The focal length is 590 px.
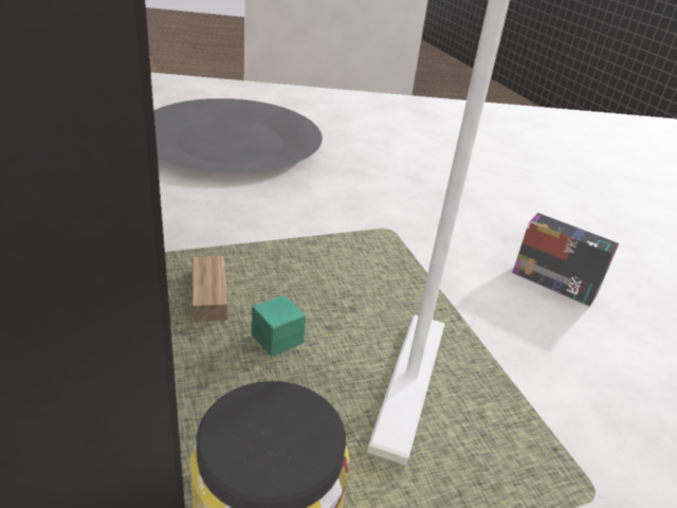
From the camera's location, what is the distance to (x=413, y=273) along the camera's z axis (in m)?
0.633

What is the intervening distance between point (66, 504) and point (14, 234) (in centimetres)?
17.2

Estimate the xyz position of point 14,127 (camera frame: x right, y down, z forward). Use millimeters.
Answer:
(-112, -44, 204)

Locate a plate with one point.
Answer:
(233, 134)

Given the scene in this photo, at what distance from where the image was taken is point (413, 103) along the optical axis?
3.555ft

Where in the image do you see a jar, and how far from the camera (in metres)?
(270, 450), 0.313 metres

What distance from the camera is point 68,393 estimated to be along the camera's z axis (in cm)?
27.7

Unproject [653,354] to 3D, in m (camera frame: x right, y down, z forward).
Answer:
(0.298, 0.095, 0.562)

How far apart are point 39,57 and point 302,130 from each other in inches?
27.96

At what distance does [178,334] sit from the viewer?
520 mm

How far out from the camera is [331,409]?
340 millimetres

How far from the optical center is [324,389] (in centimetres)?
48.4

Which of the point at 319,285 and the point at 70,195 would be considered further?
the point at 319,285

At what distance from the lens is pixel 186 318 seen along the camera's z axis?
21.24 inches

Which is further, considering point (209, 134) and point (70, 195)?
point (209, 134)

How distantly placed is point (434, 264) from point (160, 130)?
0.564 meters

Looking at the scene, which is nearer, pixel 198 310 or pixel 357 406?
pixel 357 406

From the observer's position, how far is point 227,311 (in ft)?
1.812

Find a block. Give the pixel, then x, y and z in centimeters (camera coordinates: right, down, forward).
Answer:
(208, 289), at (-11.9, 3.3, 54.5)

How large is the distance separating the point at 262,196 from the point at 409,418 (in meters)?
0.380
